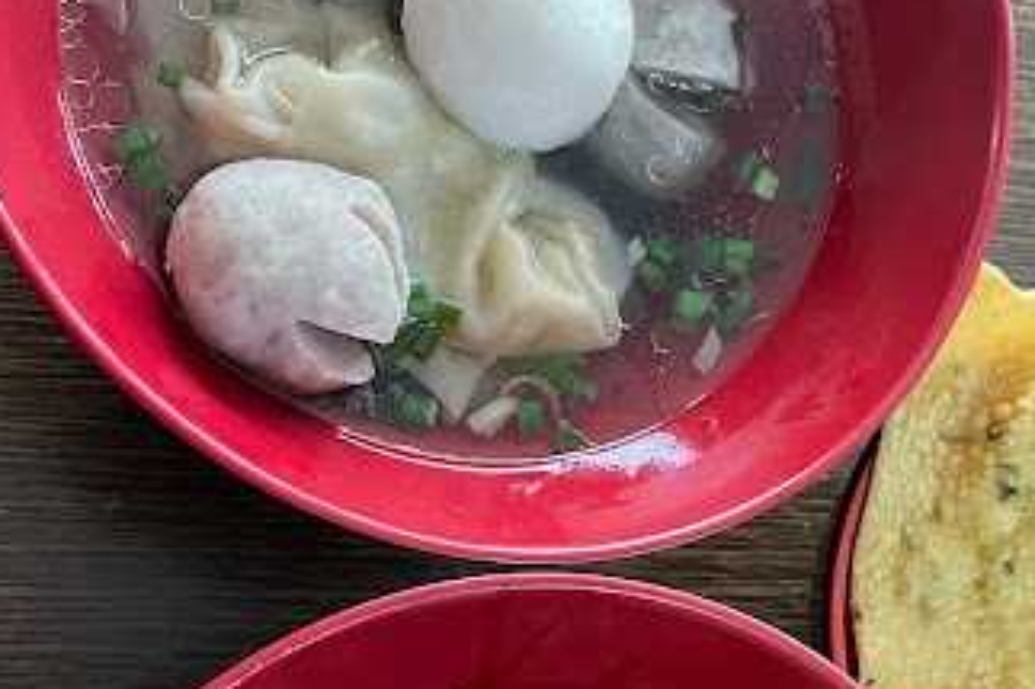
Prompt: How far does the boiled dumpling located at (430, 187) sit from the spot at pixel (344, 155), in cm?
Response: 1.6

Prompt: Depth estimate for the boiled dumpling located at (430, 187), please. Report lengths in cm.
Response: 50.5

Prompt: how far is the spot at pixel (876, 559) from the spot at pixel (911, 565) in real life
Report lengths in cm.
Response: 0.8

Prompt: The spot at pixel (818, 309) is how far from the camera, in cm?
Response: 50.6

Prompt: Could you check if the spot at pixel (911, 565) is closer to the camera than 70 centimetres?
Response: Yes

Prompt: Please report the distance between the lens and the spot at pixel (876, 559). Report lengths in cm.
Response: 51.6

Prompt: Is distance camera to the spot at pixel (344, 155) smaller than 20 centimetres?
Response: No

